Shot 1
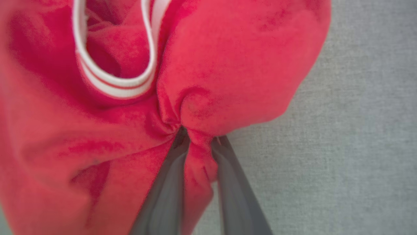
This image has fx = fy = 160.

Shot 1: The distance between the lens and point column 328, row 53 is 4.0 in.
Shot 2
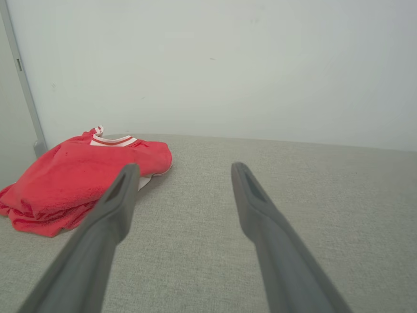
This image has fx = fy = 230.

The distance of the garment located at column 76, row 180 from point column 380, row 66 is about 28.3 in.
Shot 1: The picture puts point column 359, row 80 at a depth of 3.9 in.
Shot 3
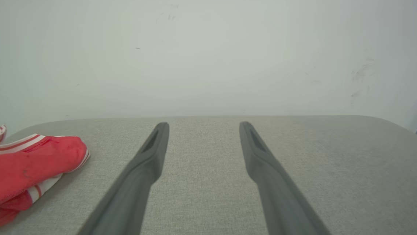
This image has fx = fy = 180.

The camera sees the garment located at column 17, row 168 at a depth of 8.2 in.
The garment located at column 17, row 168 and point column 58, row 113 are 19.1 in apart.
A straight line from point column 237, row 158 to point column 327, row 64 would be 22.7 in long.
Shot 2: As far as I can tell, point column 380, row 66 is 23.4 in from the camera.
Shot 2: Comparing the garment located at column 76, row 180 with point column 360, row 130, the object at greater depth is point column 360, row 130.
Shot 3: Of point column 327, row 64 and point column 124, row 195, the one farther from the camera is point column 327, row 64.
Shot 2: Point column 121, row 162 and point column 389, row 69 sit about 26.7 in from each other.
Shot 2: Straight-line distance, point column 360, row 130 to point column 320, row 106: 5.3 in.
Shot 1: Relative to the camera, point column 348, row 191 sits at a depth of 3.8 in.
